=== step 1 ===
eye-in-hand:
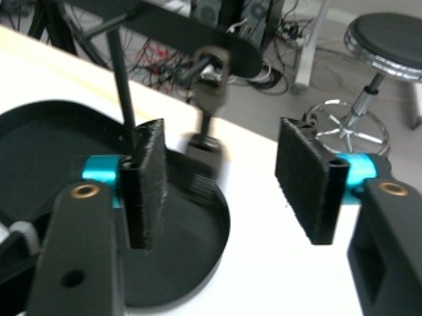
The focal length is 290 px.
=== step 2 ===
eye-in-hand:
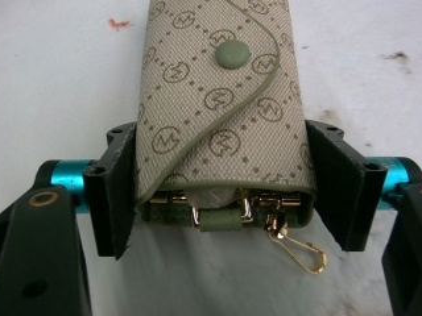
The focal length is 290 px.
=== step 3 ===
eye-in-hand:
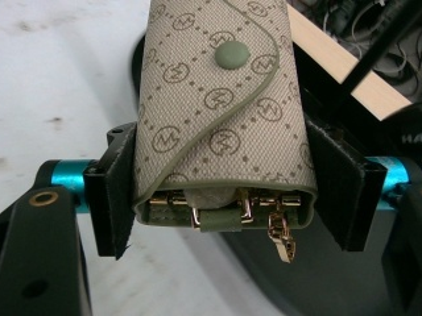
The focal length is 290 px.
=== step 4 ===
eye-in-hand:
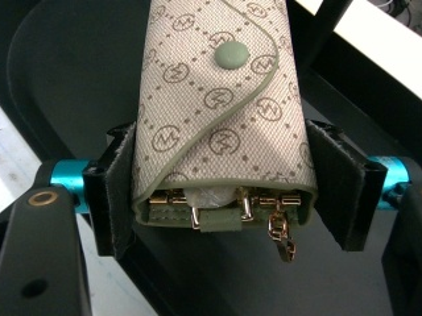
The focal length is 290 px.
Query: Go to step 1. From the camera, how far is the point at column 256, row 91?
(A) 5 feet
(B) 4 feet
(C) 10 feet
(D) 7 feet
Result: (A)
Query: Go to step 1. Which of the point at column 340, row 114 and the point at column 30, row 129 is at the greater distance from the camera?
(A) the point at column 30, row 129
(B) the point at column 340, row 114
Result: (B)
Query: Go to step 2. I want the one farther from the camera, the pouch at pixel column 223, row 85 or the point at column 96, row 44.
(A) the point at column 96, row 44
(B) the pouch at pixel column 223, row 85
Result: (A)
